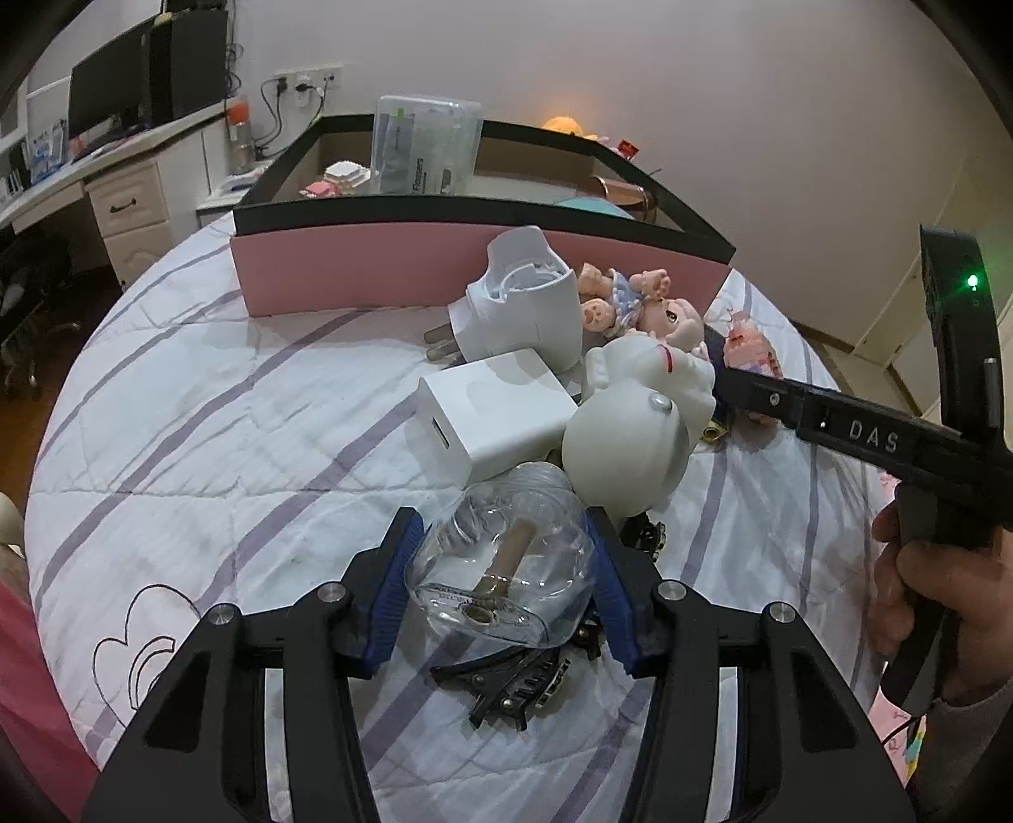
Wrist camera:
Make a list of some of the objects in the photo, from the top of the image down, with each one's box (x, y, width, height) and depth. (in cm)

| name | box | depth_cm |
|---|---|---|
| clear plastic container | [371, 95, 111, 99] | 17.4 |
| pink box | [231, 222, 499, 95] | 16.9 |
| white power adapter | [448, 226, 135, 148] | 14.2 |
| small baby doll | [577, 263, 93, 74] | 17.6 |
| white round figurine | [562, 334, 153, 186] | 11.1 |
| white power adapter | [415, 349, 162, 138] | 13.1 |
| clear plastic container | [406, 462, 187, 186] | 9.4 |
| black hair clip | [430, 646, 139, 85] | 8.9 |

